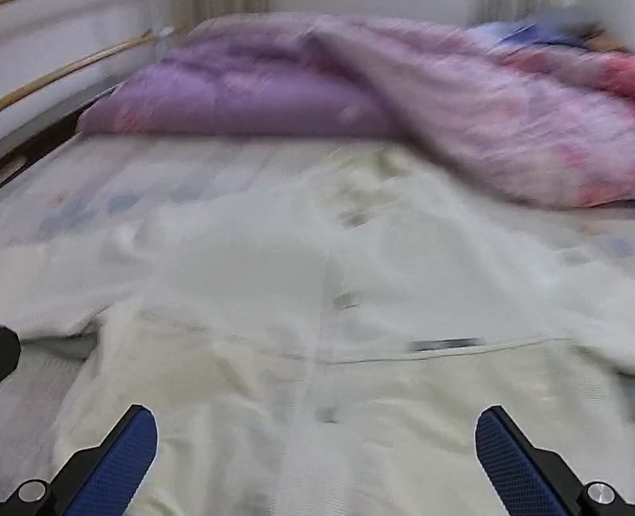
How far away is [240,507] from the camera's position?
0.262 meters

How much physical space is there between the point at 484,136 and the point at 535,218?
17.9 cm

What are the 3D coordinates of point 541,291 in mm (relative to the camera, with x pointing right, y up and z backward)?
(292, -37, -463)

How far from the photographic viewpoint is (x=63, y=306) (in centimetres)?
43.8

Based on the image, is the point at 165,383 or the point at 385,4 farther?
the point at 385,4

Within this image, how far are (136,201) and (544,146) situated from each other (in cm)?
73.1

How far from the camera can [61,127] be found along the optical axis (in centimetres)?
149.0

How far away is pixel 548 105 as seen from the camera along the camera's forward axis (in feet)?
2.297

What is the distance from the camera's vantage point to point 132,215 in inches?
23.92

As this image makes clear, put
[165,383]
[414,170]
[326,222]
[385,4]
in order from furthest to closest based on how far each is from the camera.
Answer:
[385,4] > [414,170] > [326,222] > [165,383]

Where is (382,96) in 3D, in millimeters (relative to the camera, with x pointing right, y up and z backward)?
(134, 339, -780)

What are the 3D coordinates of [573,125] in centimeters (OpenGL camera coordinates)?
(50.2, 27.4, -64.3)

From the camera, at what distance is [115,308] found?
43.4 cm

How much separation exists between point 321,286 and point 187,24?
10.235 feet

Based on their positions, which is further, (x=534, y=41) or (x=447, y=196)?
(x=534, y=41)

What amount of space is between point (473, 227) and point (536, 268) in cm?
11.1

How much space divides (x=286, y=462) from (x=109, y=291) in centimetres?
31.6

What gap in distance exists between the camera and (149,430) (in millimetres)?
127

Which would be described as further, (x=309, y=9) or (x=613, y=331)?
(x=309, y=9)

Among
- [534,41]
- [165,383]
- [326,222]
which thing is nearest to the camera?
[165,383]

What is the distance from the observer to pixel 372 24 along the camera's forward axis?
118.7 centimetres

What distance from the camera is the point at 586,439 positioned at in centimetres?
29.1

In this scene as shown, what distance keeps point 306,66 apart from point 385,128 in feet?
1.189
